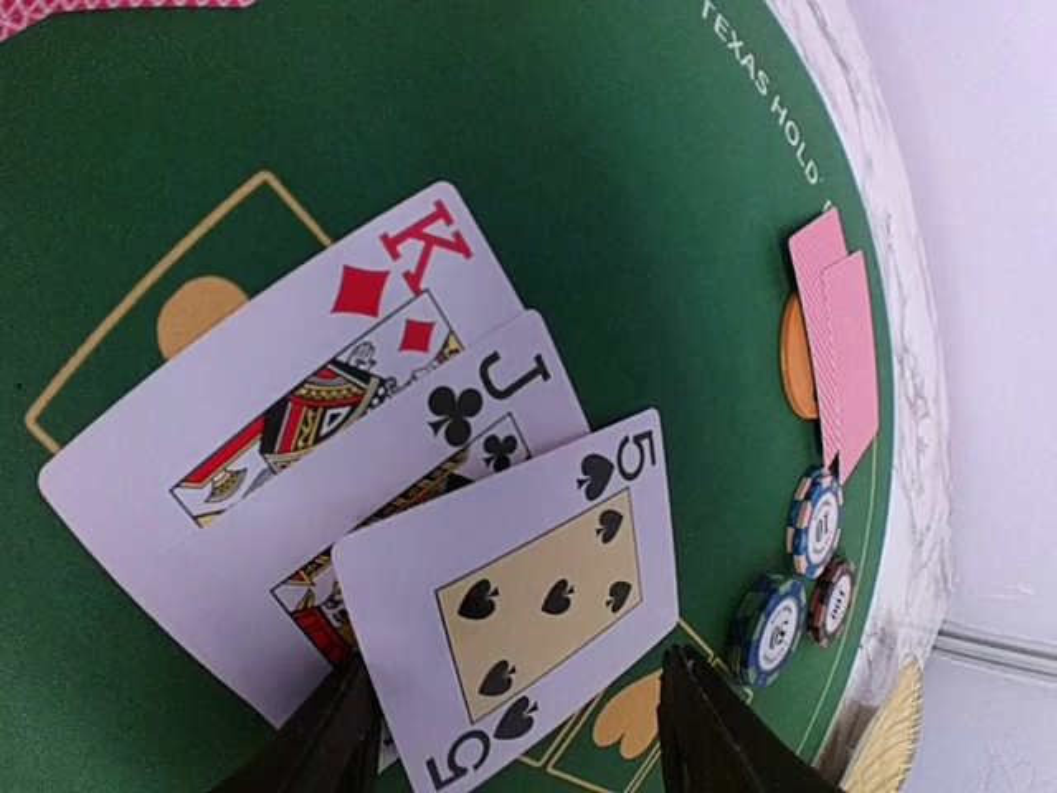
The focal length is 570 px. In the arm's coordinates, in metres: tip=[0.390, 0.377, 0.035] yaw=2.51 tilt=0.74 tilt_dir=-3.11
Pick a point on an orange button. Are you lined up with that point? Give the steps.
Orange button: pixel (801, 357)
Going straight down, the gripper lands at: (485, 657)
Error right in the picture ≈ 0.131 m
Error up in the picture ≈ 0.061 m
Picture right, in the arm's axes = (cos(yaw), sin(yaw)) = (cos(2.51), sin(2.51)) = (-0.807, 0.590)
Picture up, in the arm's axes = (-sin(yaw), cos(yaw)) = (-0.590, -0.807)
Move = error right × picture right + error up × picture up = 0.131 × (-0.807, 0.590) + 0.061 × (-0.590, -0.807) = (-0.142, 0.028) m
New position = tip + move = (0.390, 0.377) + (-0.142, 0.028) = (0.248, 0.405) m
Distance to move = √((-0.142)² + 0.028²) = 0.145 m
Lined up (within 0.02 m)? 0.145 ≥ 0.02, so no
